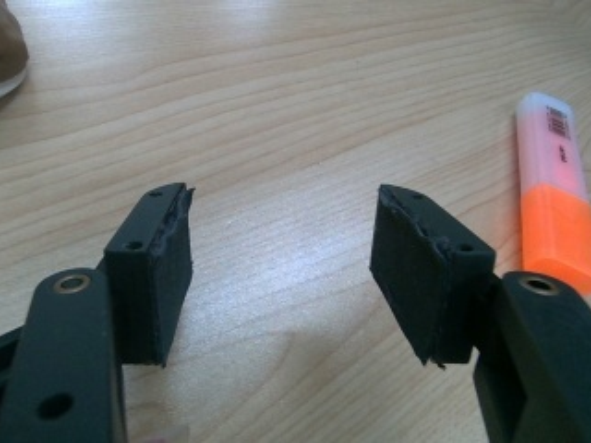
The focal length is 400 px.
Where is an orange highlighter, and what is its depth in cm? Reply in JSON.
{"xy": [562, 255], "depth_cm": 13.9}
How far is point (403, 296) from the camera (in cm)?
9.2
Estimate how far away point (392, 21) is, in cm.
25.4
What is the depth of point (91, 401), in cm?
4.9
